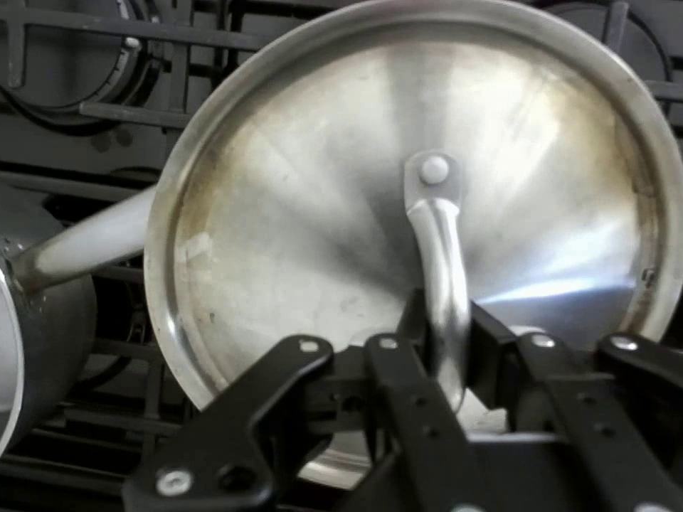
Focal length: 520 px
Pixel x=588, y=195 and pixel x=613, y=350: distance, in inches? 2.9 in
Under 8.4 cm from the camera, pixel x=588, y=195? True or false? false
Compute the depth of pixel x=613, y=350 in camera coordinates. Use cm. 12.2 cm
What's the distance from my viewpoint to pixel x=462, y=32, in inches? 6.5 in
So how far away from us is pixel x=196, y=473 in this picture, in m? 0.085 m
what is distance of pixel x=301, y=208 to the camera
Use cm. 18.2 cm
